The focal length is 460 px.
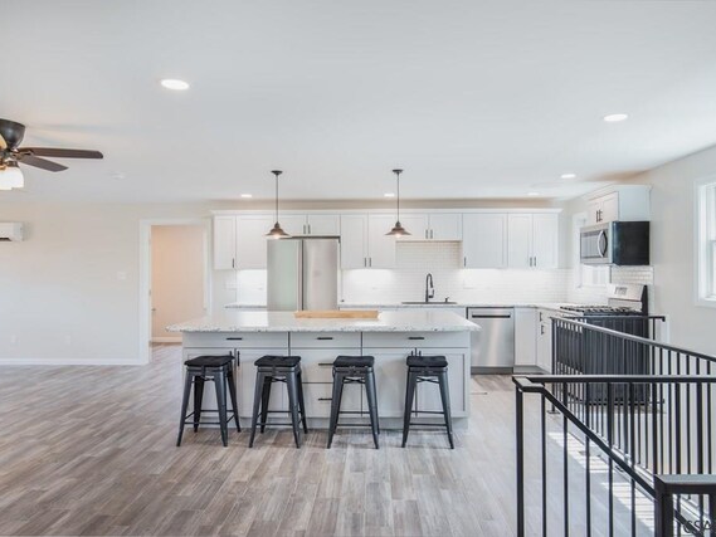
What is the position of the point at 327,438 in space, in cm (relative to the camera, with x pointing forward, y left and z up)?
(383, 25, -141)

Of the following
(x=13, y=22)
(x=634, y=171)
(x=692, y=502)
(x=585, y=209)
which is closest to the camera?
(x=13, y=22)

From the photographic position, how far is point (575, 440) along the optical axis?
406cm

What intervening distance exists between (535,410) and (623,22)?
3716 mm

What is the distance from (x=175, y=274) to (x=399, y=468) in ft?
23.3

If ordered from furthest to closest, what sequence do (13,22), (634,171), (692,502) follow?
(634,171), (692,502), (13,22)

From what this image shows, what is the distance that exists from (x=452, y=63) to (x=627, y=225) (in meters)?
3.44

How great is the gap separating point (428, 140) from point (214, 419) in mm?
3042

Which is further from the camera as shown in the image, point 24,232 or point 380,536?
point 24,232

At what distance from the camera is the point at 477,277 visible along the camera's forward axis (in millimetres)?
6889

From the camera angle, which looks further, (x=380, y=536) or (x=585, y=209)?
(x=585, y=209)

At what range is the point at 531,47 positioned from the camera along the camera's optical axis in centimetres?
220

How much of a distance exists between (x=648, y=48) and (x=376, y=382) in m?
2.99

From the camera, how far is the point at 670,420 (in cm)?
304

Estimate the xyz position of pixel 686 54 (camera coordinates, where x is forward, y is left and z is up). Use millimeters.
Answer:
(2262, -1627, 1059)

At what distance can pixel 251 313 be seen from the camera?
5.01 meters

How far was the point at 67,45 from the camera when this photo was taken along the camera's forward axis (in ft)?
7.29

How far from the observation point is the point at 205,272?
712cm

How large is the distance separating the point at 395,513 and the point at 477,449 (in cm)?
119

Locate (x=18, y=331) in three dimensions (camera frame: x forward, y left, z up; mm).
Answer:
(6999, 5133, -951)

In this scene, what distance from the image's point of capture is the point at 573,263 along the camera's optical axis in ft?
21.8

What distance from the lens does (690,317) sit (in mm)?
4209

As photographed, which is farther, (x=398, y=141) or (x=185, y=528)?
(x=398, y=141)
